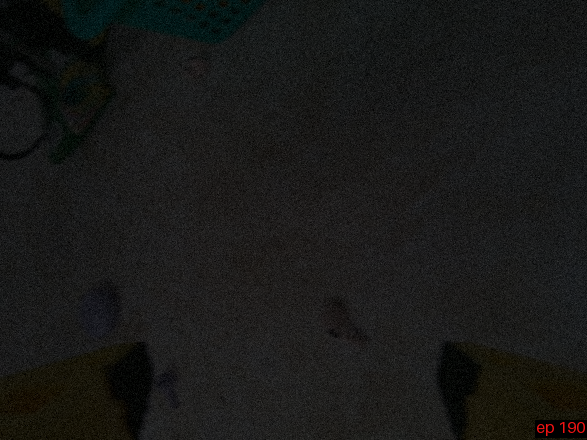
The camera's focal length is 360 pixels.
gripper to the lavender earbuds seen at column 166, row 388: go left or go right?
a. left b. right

a.

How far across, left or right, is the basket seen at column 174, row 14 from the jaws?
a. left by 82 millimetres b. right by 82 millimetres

a.

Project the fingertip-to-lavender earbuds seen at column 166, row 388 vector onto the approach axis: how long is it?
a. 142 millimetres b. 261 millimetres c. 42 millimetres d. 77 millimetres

a.

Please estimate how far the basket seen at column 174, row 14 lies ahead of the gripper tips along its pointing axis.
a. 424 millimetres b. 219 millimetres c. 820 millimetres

b.

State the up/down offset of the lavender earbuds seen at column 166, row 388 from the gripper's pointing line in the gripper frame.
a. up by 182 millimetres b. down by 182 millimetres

b.

